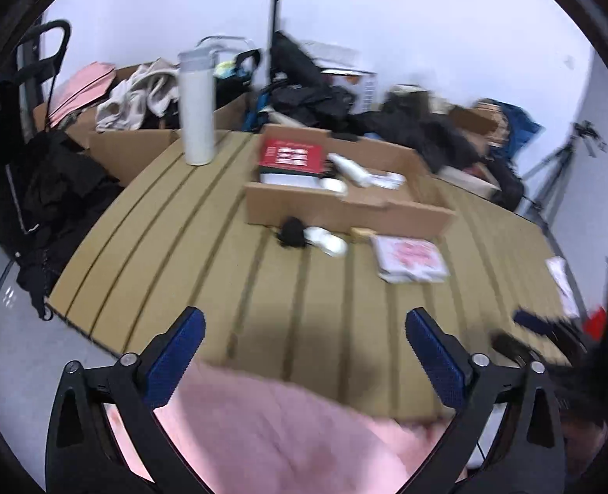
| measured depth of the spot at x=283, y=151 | 41 centimeters |
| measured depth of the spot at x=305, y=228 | 33 centimeters |
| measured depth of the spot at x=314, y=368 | 22 centimeters |
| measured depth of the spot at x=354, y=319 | 26 centimeters |
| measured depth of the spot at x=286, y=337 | 24 centimeters |
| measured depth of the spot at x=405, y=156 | 46 centimeters |
